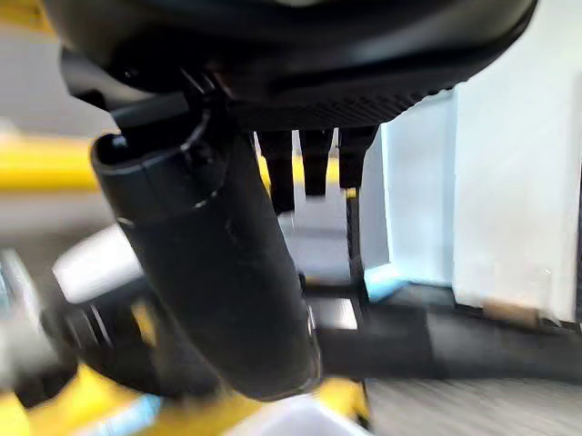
deeper object, pixel (x=272, y=246) vs pixel (x=149, y=305):
Pixel (x=149, y=305)
direct distance pixel (x=261, y=244)–pixel (x=149, y=305):
0.152 m
camera-to-pixel (x=513, y=375) distance:
0.199 m
pixel (x=261, y=244) z-depth:
0.069 m
